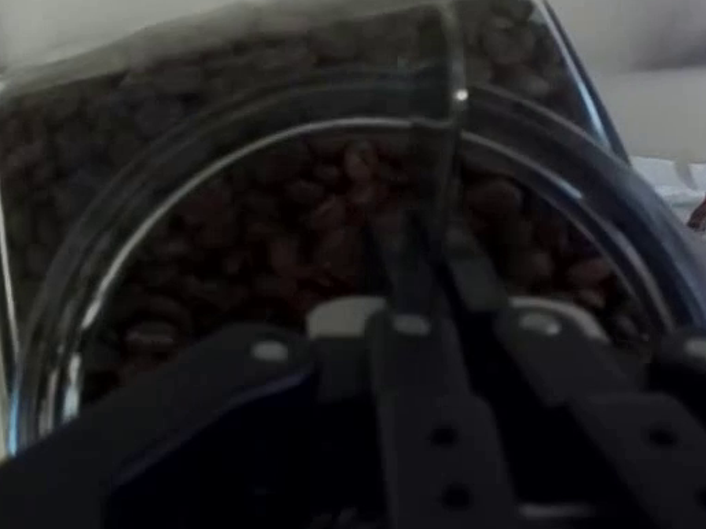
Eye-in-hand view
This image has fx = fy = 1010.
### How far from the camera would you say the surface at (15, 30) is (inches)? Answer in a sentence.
The estimated depth of the surface at (15, 30) from the camera is 10.5 in.

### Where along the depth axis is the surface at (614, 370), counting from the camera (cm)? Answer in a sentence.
From the lens, the surface at (614, 370) is about 12.4 cm away.

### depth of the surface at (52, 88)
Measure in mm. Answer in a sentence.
Relative to the camera, the surface at (52, 88) sits at a depth of 205 mm.

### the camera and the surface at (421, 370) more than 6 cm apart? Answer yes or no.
yes

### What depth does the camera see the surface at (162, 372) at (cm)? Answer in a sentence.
The surface at (162, 372) appears at a camera distance of 11.6 cm.

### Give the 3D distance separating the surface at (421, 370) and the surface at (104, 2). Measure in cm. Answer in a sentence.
The surface at (421, 370) and the surface at (104, 2) sit about 18.8 cm from each other.

